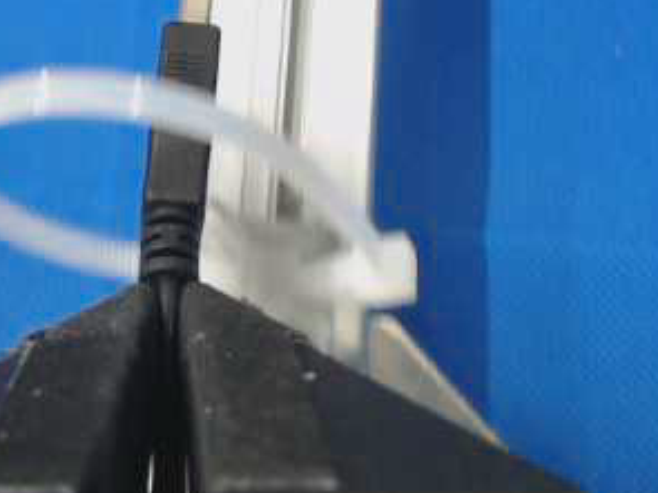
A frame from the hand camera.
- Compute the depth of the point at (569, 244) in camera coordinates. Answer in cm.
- I'd say 24.2 centimeters.
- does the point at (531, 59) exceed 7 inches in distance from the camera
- yes
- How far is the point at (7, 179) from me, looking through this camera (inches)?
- Depth: 9.3 inches.
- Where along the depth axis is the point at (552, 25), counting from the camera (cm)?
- Its depth is about 26.1 centimeters.
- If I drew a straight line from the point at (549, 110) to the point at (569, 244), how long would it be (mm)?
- Close to 26 millimeters.
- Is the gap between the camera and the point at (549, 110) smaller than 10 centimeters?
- no
